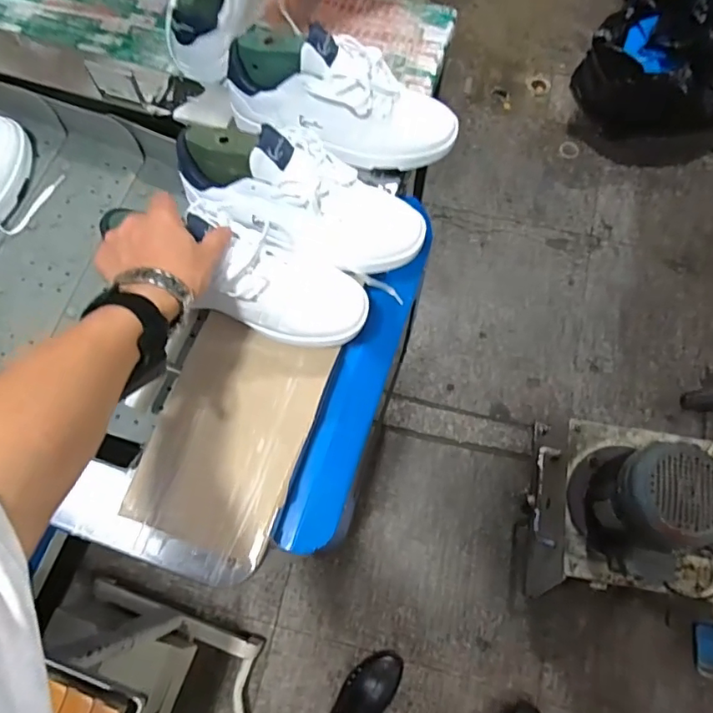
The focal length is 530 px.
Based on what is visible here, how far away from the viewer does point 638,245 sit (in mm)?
1533

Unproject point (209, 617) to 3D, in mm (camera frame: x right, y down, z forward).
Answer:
(-338, 598, 1218)

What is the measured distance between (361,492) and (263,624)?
14.45 inches

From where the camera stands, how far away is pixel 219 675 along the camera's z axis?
1187mm

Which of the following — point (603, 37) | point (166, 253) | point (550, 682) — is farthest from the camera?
point (603, 37)

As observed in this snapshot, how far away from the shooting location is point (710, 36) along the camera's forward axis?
5.141ft

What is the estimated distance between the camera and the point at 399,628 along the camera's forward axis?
1.21 metres

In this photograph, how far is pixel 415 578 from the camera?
1.24 m

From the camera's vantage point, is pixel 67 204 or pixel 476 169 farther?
pixel 476 169

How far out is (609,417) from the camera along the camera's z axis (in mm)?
1351

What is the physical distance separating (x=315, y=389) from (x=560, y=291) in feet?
3.55

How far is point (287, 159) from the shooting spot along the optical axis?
56.1 centimetres

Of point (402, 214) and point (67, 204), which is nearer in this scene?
point (402, 214)

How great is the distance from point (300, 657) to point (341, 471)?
0.78 meters

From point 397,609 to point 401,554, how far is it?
117 millimetres

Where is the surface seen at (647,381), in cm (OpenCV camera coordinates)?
(75.3, 6.6, 137.7)

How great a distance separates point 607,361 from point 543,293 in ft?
0.80

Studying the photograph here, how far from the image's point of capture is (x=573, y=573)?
101.0 cm

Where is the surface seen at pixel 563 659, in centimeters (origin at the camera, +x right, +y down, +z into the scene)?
(45.6, 66.8, 117.4)

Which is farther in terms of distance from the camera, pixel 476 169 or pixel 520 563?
pixel 476 169

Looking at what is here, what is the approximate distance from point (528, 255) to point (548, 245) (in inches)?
2.91

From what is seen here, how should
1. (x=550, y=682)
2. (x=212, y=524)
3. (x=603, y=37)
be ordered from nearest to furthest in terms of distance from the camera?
(x=212, y=524)
(x=550, y=682)
(x=603, y=37)

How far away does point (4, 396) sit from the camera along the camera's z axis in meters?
0.29
